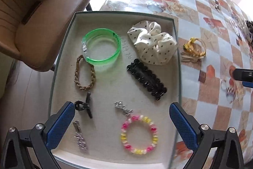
Prompt: Along whichever side is longest, how long is the black beaded barrette at 146,82?
Response: The longest side of the black beaded barrette at 146,82 is approximately 8.0 cm.

Prompt: will need to grip the black beaded barrette at 146,82, how wide is it
Response: The real-world width of the black beaded barrette at 146,82 is close to 2.9 cm.

